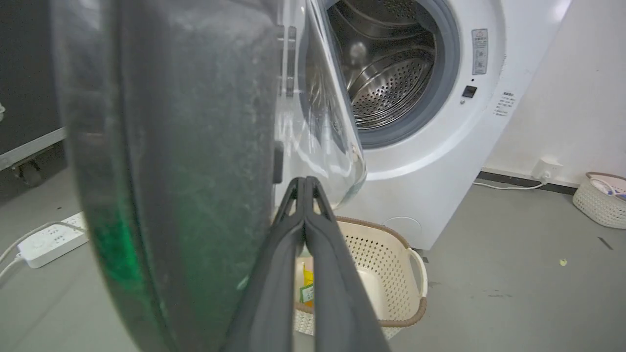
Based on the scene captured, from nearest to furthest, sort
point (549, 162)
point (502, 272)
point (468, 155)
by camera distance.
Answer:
point (468, 155)
point (502, 272)
point (549, 162)

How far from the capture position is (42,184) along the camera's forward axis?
2.574 ft

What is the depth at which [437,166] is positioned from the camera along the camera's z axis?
1.788 ft

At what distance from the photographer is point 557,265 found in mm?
742

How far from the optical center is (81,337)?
44.6 cm

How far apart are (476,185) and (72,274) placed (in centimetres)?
147.0

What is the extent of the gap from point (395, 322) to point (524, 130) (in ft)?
3.535

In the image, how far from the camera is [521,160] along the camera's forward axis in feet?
3.508

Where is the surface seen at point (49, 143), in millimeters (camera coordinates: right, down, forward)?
(-850, -86, 741)

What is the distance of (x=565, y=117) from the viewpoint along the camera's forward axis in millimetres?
941

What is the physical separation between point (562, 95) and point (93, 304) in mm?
1660

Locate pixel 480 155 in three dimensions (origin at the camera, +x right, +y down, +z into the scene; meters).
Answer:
(0.379, -0.031, 0.516)

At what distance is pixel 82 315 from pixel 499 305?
1000 mm

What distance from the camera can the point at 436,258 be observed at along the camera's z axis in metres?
0.718

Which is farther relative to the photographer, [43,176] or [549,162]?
[549,162]

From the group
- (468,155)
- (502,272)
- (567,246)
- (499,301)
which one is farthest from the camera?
(567,246)

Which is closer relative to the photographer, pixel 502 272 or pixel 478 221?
pixel 502 272

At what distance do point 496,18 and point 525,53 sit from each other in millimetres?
83

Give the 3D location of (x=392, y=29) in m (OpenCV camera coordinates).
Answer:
(0.254, -0.431, 0.714)

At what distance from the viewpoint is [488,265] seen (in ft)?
2.356

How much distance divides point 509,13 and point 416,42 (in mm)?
371

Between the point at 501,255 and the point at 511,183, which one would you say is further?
the point at 511,183

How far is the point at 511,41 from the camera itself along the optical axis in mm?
398
